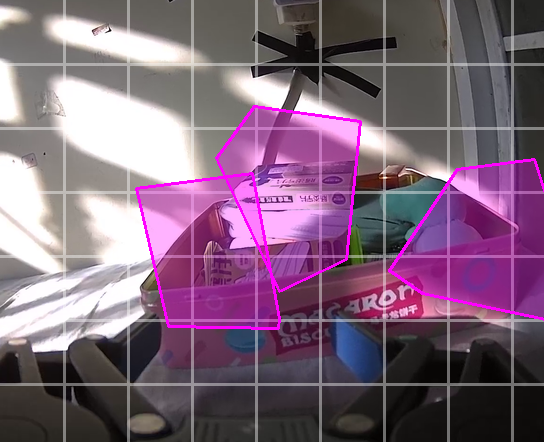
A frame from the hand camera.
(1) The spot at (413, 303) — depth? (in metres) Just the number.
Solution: 0.229
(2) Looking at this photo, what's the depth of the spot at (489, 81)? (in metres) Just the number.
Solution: 0.465
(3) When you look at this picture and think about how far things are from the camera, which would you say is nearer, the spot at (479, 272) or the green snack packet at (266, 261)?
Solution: spot at (479, 272)
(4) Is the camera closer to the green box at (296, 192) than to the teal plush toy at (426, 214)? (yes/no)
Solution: no
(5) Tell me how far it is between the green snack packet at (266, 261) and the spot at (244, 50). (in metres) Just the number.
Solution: 0.357
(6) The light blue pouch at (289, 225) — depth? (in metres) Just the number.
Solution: 0.357
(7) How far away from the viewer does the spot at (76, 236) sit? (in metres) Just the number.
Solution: 0.565
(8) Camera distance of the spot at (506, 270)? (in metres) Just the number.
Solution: 0.218
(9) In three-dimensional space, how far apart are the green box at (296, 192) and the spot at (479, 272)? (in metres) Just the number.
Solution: 0.200
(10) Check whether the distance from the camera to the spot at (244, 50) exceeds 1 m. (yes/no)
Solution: no
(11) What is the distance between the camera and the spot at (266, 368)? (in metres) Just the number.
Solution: 0.246
